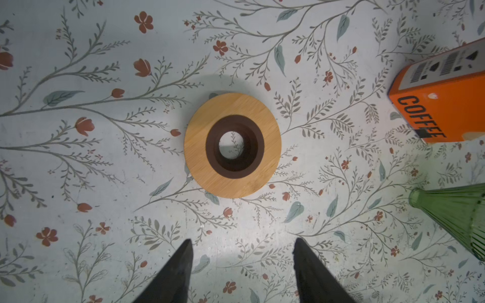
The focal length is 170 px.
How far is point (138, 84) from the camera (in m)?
0.168
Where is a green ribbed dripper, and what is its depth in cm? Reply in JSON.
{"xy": [442, 207], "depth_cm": 23.3}
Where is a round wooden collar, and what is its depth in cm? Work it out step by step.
Position in the image: (233, 111)
Edges: (184, 145), (281, 145)
Size in the image = 281 - 184 = 97 px
Actual size ≈ 9.9 cm
Depth = focal length · actual size / size in the image = 170 · 9.9 / 97 = 17.4 cm
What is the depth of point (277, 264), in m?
0.230
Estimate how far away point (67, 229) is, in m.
0.166
